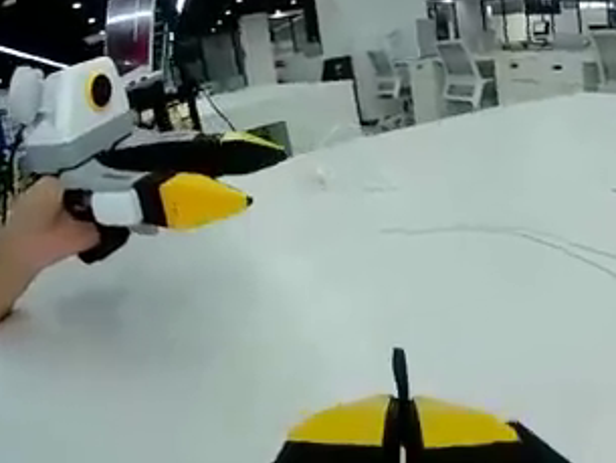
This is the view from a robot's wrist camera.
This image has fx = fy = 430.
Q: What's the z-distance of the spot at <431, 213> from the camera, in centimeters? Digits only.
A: 35.5
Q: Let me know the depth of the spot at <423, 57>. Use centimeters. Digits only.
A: 370.9
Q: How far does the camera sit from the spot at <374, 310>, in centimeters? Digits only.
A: 24.3
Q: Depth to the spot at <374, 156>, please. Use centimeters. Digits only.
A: 57.6
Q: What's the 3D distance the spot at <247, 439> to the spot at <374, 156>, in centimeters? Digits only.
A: 46.3
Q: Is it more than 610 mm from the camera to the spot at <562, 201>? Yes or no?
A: No
